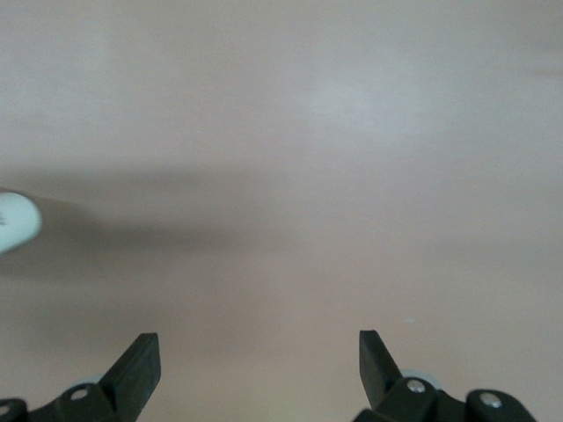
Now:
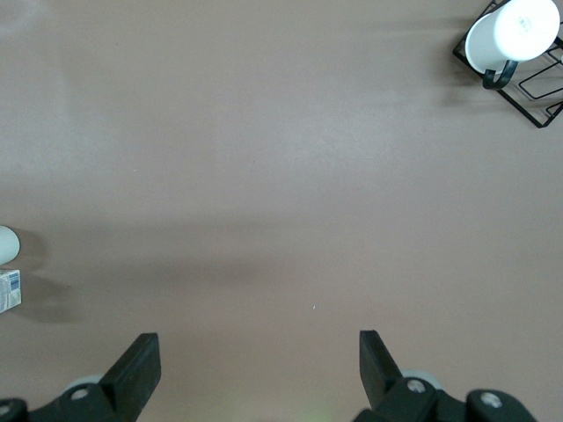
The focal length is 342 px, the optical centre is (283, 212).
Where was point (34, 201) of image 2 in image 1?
[60, 163]
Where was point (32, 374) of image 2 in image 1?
[54, 374]
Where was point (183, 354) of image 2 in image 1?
[243, 363]
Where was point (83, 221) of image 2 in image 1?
[125, 195]
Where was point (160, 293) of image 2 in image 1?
[221, 291]
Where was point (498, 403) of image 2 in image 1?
on the gripper
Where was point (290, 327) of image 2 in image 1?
hidden
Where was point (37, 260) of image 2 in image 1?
[63, 240]
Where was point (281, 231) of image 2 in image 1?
[384, 225]
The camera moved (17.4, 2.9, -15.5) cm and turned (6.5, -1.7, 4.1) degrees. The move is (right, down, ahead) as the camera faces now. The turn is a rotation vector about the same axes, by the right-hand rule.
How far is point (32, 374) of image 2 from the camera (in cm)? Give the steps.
Match in image 1: (54, 374)
Lens distortion: small
Corrected for the turn = (54, 374) rotated by (-6.5, 1.7, -4.1) degrees = (68, 437)
Shift in y = 437 − 374 = 63 px
Pixels from centre = 437 − 212 = 225 px
Depth = (focal length × move down − pixels from centre × move ahead) ÷ shift = (342 × 2.9 − 225 × (-15.5)) ÷ 63 = (991.8 − (-3487.5)) ÷ 63 = 4479.3 ÷ 63 = 71.1 cm
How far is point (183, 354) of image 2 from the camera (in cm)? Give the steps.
Match in image 1: (243, 363)
Lens distortion: small
Corrected for the turn = (243, 363) rotated by (-6.5, 1.7, -4.1) degrees = (264, 414)
Shift in x = 264 − 183 = 81 px
Pixels from centre = 264 − 283 = -19 px
Depth = (focal length × move right − pixels from centre × move ahead) ÷ shift = (342 × 17.4 − (-19) × (-15.5)) ÷ 81 = (5950.8 − 294.5) ÷ 81 = 5656.3 ÷ 81 = 69.8 cm
